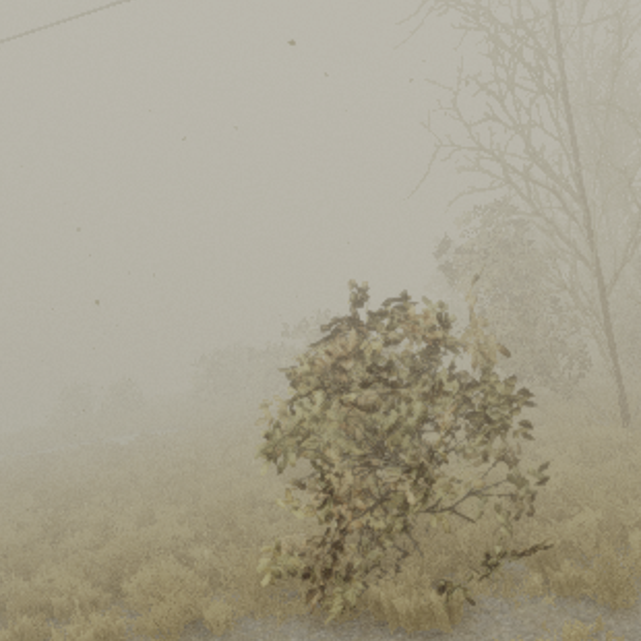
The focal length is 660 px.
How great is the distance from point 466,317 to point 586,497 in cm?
2329

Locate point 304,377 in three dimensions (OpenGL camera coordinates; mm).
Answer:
(-188, -676, -7229)

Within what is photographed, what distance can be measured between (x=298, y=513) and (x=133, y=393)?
1255 inches

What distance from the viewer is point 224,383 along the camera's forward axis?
34.3 m

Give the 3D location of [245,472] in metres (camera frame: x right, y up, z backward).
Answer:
(-1.82, -3.71, -15.33)

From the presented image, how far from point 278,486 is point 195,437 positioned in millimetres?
9173

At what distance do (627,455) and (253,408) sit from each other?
18.6 metres

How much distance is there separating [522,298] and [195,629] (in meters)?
12.1

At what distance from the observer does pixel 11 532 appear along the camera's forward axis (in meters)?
11.9

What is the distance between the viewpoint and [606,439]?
1157cm

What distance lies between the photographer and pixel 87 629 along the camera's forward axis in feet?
22.3

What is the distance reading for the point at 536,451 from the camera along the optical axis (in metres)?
11.5

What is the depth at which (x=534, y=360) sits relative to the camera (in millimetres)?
15804

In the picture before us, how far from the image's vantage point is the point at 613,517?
25.1ft

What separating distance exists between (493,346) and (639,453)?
14.7ft

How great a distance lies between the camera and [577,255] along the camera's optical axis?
12.1 meters

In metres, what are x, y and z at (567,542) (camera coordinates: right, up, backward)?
(2.79, -2.57, -7.38)

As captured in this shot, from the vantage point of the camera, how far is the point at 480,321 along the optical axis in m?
6.61
